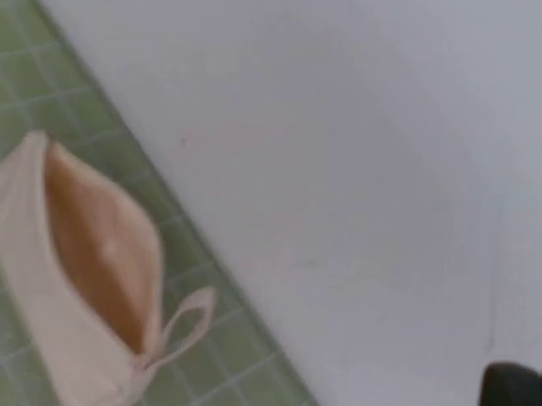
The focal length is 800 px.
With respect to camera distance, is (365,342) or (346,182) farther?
(365,342)

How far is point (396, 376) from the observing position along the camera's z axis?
0.599 meters

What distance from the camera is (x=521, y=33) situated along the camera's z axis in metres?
0.427

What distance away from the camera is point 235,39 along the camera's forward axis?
57.6 cm

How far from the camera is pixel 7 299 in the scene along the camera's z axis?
1.914 feet

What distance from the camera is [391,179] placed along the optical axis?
0.527 m

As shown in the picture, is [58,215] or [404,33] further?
[58,215]

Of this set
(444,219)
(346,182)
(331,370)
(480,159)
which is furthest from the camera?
(331,370)

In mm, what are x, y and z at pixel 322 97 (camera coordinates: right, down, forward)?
(34, -70, 541)

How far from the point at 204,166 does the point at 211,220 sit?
51 millimetres

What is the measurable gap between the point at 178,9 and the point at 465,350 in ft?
1.050

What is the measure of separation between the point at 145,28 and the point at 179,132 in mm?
88

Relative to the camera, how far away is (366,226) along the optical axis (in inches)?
22.04

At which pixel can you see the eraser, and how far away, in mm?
[111,251], 563 mm

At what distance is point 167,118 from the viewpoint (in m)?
0.670

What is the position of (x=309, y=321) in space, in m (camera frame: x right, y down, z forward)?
(0.031, 0.095, 0.644)

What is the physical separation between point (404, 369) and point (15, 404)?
27.8 cm

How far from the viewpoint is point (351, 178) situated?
1.807 ft
